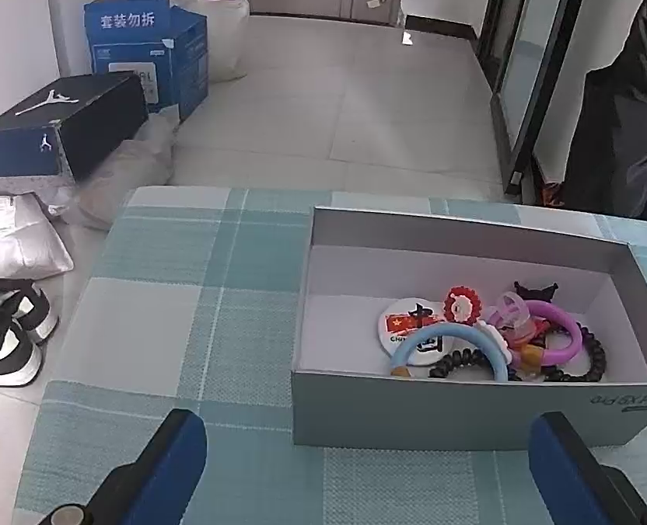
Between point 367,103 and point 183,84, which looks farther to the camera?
point 367,103

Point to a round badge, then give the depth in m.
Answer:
[404, 321], 0.256 m

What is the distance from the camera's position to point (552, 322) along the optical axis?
254mm

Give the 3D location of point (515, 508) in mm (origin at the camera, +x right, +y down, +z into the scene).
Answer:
(88, 114, 189)

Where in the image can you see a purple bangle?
(557, 319)

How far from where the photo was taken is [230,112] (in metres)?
1.371

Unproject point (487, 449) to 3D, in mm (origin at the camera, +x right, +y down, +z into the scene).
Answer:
(78, 90, 209)

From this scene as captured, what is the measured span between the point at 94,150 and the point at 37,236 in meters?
0.205

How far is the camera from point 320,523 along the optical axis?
0.604 feet

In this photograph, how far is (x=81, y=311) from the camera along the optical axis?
0.842 ft

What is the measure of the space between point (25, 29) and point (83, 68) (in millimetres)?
311

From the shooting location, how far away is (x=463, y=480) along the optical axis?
0.200 meters

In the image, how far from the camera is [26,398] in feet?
2.134

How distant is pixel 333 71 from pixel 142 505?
1758mm

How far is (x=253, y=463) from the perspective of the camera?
0.203 metres

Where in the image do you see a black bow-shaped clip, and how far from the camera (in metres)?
(536, 289), 0.261 metres

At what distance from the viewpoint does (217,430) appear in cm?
21.3

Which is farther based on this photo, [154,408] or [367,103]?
[367,103]

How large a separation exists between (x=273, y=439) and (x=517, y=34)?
1466mm

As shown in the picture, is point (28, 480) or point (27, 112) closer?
point (28, 480)

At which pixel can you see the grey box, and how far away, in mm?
(485, 412), 182 mm

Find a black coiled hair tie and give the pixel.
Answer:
(588, 362)

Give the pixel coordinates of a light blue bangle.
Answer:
(447, 342)
